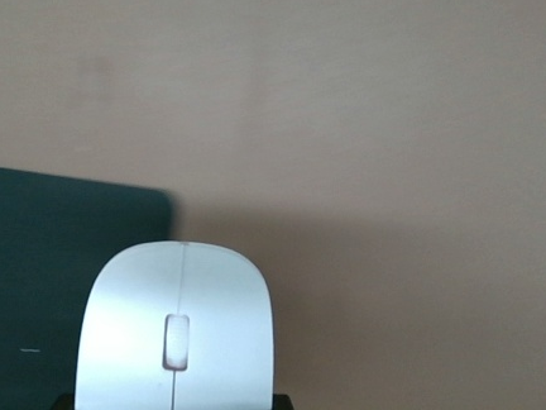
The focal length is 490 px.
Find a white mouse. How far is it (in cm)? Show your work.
Location: (176, 347)
Edges: (76, 386), (272, 386)
Apparent size = 272 - 76 = 196 px
Physical size ~ 6.0 cm
Distance from the camera = focal length * physical size / apparent size = 490 * 6.0 / 196 = 15.0 cm
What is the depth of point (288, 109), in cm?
27.1
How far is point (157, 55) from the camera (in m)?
0.272
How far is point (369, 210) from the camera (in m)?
0.276
